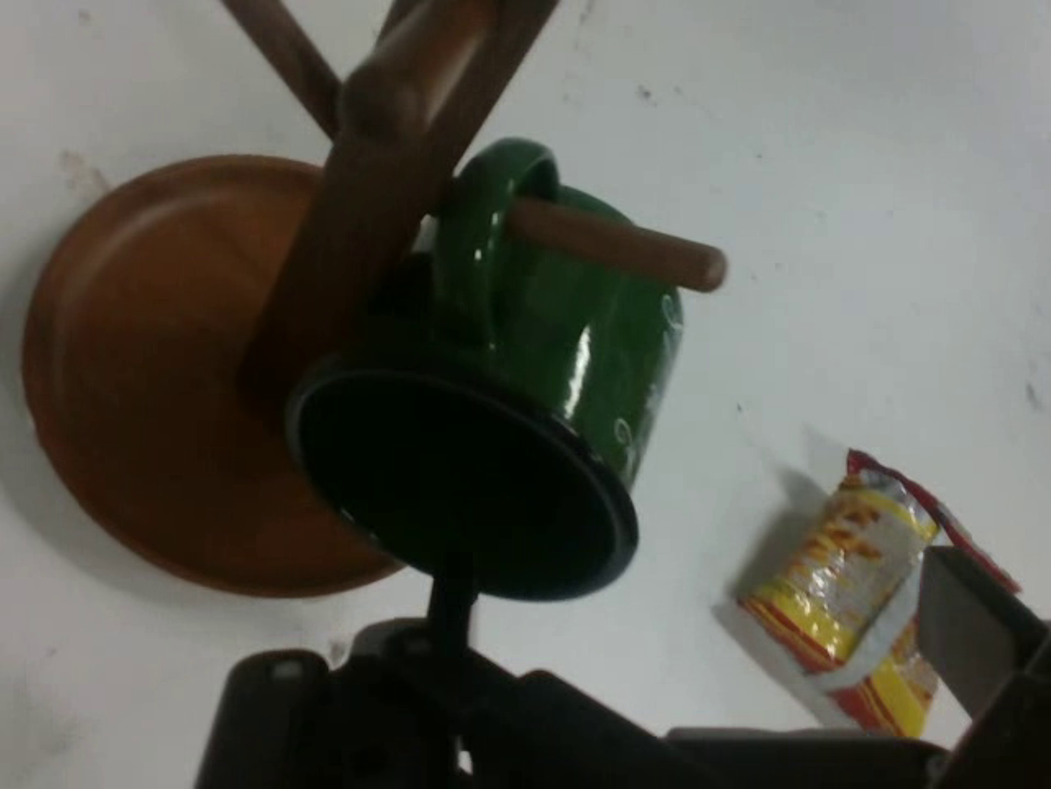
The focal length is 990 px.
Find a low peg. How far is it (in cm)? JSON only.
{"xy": [633, 249], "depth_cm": 19.8}
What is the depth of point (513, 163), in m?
0.217
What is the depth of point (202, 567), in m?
0.293
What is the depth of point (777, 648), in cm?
38.2
